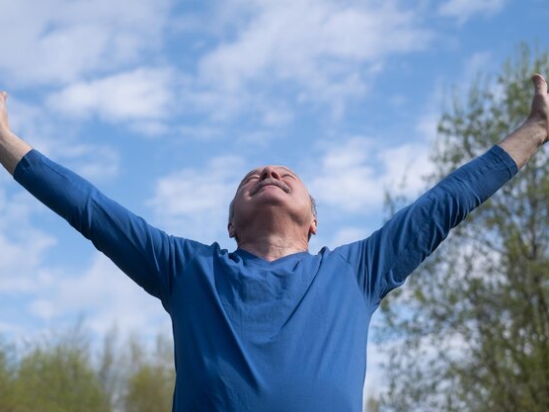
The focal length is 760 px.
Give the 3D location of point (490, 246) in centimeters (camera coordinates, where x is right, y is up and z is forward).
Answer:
(445, -83, 1562)

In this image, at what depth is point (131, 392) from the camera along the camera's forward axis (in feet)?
133

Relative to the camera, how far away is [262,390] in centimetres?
244

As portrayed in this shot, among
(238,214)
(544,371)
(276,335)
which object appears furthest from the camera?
(544,371)

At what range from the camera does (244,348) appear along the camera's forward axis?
2518 millimetres

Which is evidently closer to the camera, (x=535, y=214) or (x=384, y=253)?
(x=384, y=253)

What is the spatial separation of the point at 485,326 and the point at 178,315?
13.6m

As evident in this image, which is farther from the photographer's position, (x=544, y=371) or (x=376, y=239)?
(x=544, y=371)

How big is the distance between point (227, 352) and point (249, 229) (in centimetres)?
63

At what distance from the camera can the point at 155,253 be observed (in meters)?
2.76

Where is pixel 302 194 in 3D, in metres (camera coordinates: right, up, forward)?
(0.12, 0.05, 3.10)

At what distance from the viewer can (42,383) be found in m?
28.0

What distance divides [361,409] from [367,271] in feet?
1.71

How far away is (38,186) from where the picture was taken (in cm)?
274

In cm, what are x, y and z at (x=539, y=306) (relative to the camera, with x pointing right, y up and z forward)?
(528, -201, 1512)

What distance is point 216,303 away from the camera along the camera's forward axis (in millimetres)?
2619

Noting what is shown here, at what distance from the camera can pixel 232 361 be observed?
2.50 meters

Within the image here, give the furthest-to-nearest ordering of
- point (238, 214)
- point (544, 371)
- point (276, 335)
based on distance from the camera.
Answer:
1. point (544, 371)
2. point (238, 214)
3. point (276, 335)

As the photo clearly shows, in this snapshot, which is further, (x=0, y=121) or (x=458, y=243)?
(x=458, y=243)

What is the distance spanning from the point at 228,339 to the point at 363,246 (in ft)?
2.29

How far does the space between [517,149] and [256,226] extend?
1127mm

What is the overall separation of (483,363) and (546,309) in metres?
1.64

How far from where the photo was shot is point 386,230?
9.66 ft
